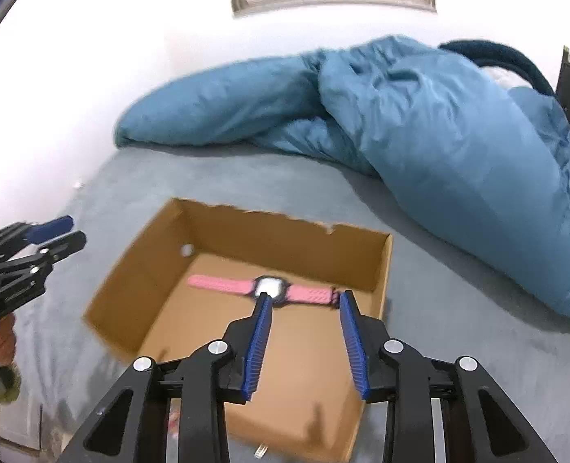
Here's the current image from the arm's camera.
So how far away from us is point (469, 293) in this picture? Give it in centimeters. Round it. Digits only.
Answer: 29
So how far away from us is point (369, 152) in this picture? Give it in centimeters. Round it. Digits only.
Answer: 36
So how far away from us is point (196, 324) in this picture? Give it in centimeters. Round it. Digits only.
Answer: 32
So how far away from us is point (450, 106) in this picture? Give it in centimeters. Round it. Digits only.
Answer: 24
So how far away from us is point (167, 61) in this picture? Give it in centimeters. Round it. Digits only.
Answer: 161
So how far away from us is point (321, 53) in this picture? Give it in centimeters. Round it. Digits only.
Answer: 46
